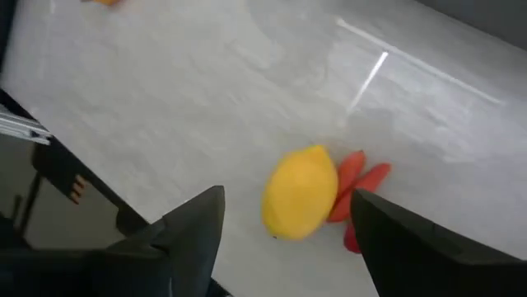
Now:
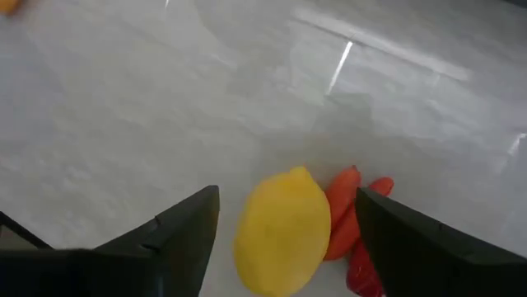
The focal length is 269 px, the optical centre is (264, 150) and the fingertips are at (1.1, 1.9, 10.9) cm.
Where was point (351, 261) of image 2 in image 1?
[349, 224]
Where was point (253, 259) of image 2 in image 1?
[275, 205]
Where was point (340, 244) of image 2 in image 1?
[340, 211]
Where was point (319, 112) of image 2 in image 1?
[342, 109]
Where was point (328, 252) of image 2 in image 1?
[330, 215]
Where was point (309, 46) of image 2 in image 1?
[348, 56]
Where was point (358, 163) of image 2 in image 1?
[366, 149]
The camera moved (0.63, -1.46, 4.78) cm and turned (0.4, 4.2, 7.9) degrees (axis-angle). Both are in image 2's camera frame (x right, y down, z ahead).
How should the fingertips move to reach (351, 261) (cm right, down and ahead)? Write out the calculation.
Same point in image 1: (349, 224)
Lens distortion: small
With the camera's turn undone = (349, 224) rotated by (-0.4, -4.2, -7.9) degrees = (337, 214)
Shift in y = 214 - 261 = -47 px
Pixels from centre = 214 - 150 = 64 px
Depth = (focal length · move down - pixels from centre · move ahead) / shift = (269 · (-1.46) - 64 · 4.78) / (-47) = (-392.74 - 305.92) / (-47) = -698.66 / (-47) = 14.9 cm
Right of the camera = (x - centre x) · depth / focal length = (351 - 264) · 14.9 / 269 = 4.8 cm
Down from the camera = (y - centre y) · depth / focal length = (261 - 150) · 14.9 / 269 = 6.1 cm
From the fingertips = (right, down, depth) - fingertips = (4.8, 6.1, 14.9) - (1.1, 1.9, 10.9) = (3.7, 4.2, 4.0) cm
If I closed now, would that point be between the fingertips? no
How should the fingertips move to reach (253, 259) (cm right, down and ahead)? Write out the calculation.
Same point in image 1: (275, 205)
Lens distortion: small
With the camera's turn undone = (275, 205) rotated by (-0.4, -4.2, -7.9) degrees = (263, 206)
Shift in y = 206 - 259 = -53 px
Pixels from centre = 206 - 150 = 56 px
Depth = (focal length · move down - pixels from centre · move ahead) / shift = (269 · (-1.46) - 56 · 4.78) / (-53) = (-392.74 - 267.68) / (-53) = -660.42 / (-53) = 12.5 cm
Right of the camera = (x - centre x) · depth / focal length = (253 - 264) · 12.5 / 269 = -0.5 cm
Down from the camera = (y - centre y) · depth / focal length = (259 - 150) · 12.5 / 269 = 5.1 cm
From the fingertips = (right, down, depth) - fingertips = (-0.5, 5.1, 12.5) - (1.1, 1.9, 10.9) = (-1.6, 3.2, 1.6) cm
If I closed now, would that point be between the fingertips? no
